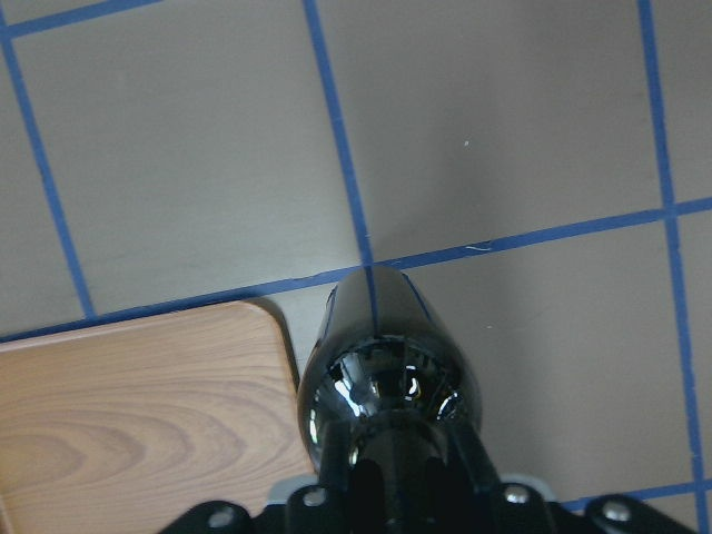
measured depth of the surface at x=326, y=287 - 43 centimetres
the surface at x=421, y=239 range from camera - 42 centimetres
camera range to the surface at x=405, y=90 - 40 centimetres
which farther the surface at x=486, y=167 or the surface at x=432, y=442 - The surface at x=486, y=167
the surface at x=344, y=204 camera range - 42 centimetres
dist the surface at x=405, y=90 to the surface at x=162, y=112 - 19 centimetres
